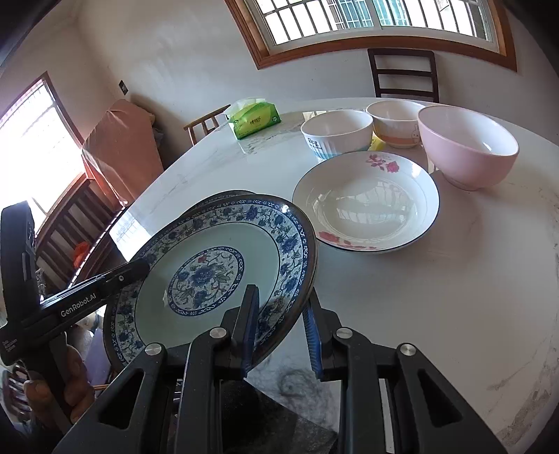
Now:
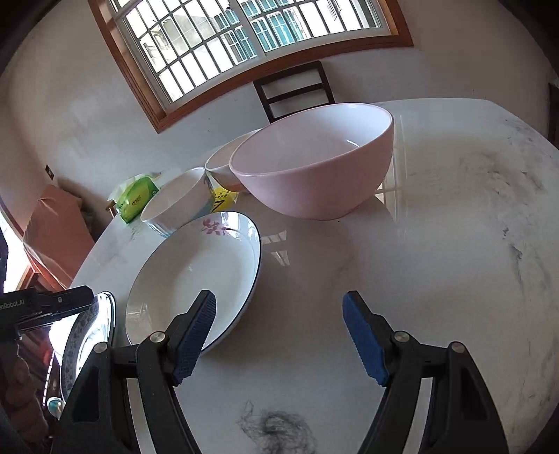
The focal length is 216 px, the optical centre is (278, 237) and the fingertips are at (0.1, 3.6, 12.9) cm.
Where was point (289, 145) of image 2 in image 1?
[453, 127]
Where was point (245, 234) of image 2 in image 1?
[414, 177]
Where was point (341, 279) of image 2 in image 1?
[474, 229]
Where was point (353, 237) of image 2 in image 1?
[478, 207]
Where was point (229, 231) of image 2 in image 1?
[394, 170]
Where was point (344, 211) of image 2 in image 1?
[475, 188]
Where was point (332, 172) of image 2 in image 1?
[494, 162]
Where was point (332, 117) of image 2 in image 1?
[478, 122]
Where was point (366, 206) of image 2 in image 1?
[485, 189]
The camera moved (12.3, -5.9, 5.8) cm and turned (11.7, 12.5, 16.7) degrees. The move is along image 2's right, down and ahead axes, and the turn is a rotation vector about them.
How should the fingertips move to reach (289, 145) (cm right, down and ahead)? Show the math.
Same point in image 1: (453, 127)
Lens distortion: too large to triangulate
Depth by eye ≈ 22.6 cm
Right of the camera ≈ 1.2 cm
Down from the camera ≈ -10.3 cm
From the fingertips = (right, down, depth) - fingertips = (1.2, -10.3, 22.6) - (0.1, 3.6, 12.9) = (1.1, -13.9, 9.7) cm
Between the fingers? no
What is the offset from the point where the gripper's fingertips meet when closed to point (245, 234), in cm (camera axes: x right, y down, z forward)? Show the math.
Same point in image 1: (414, 177)
Lens distortion: too large to triangulate
Depth by eye ≈ 20.4 cm
Right of the camera = (x - centre x) * depth / focal length = (245 - 278) * 20.4 / 216 = -3.1 cm
Down from the camera = (y - centre y) * depth / focal length = (234 - 237) * 20.4 / 216 = -0.3 cm
From the fingertips = (right, down, depth) - fingertips = (-3.1, -0.3, 20.4) - (0.1, 3.6, 12.9) = (-3.2, -3.9, 7.5) cm
Between the fingers? no
